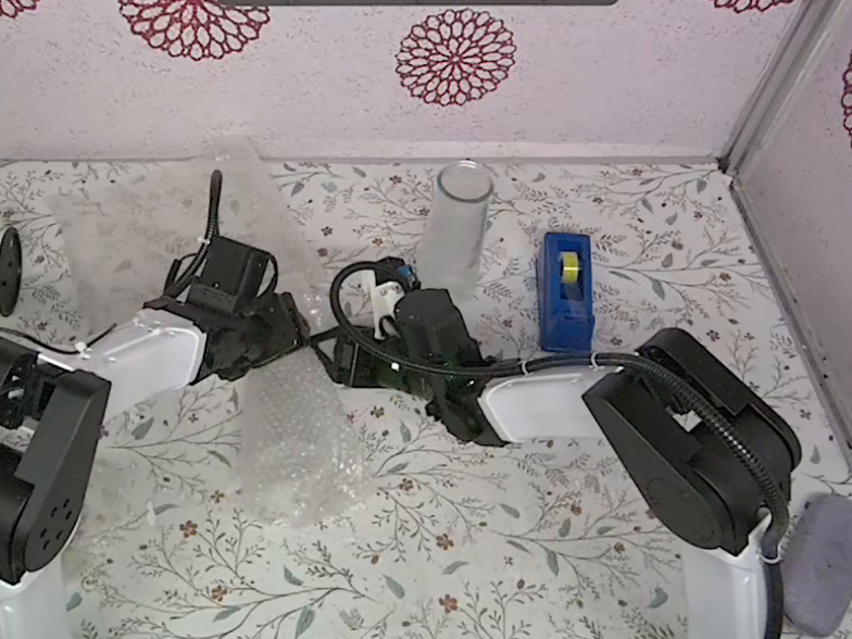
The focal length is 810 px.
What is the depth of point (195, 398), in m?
0.989
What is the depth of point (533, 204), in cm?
119.2
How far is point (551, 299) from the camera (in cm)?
102.6
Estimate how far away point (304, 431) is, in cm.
87.1
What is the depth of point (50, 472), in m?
0.498
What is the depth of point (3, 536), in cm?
49.2
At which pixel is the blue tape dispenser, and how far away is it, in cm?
(567, 303), 101.1 cm
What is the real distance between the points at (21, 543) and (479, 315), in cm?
70.5
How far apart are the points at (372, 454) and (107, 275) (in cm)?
44.3
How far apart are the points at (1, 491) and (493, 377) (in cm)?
44.8
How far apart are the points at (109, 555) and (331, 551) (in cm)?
23.9
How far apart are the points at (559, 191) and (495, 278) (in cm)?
19.9
